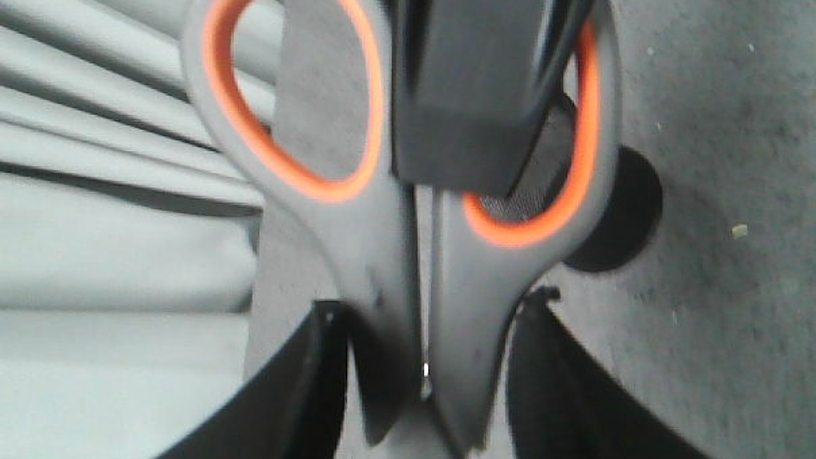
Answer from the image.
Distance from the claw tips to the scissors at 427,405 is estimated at 11 mm.
